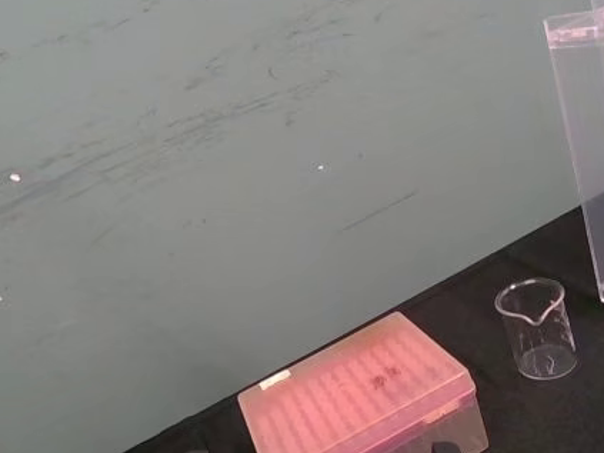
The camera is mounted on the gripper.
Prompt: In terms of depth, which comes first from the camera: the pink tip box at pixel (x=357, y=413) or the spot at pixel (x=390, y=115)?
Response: pink tip box at pixel (x=357, y=413)

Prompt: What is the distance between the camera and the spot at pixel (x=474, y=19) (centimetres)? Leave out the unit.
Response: 68.6

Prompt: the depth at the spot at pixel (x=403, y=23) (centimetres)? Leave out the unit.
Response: 66.0

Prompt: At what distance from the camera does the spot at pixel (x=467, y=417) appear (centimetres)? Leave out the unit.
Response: 29.2

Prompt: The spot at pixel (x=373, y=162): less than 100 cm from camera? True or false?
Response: True.

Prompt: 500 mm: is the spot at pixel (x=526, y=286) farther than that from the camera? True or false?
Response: False.

